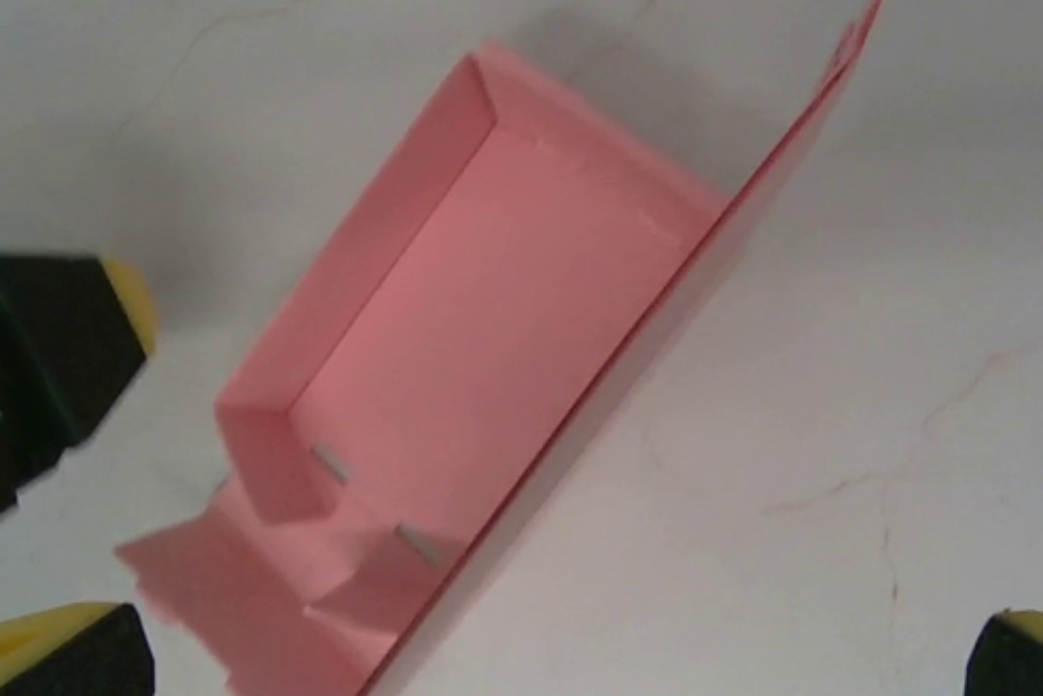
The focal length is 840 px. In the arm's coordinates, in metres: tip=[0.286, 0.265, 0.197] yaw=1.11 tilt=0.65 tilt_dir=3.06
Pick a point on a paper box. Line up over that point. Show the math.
Paper box: pixel (490, 312)
Going straight down, the gripper lands at: (707, 527)
Gap right in the picture ≈ -0.074 m
Gap up in the picture ≈ 0.073 m
Picture right, in the arm's axes = (cos(yaw), sin(yaw)) = (cos(1.11), sin(1.11)) = (0.445, 0.896)
Picture up, in the arm's axes = (-sin(yaw), cos(yaw)) = (-0.896, 0.445)
Move = gap right × picture right + gap up × picture up = -0.074 × (0.445, 0.896) + 0.073 × (-0.896, 0.445) = (-0.098, -0.034) m
Goal = tip + move = (0.286, 0.265) + (-0.098, -0.034) = (0.188, 0.231) m
Distance to move = √((-0.098)² + (-0.034)²) = 0.104 m
Lined up already (within 0.02 m)? 0.104 ≥ 0.02, so no
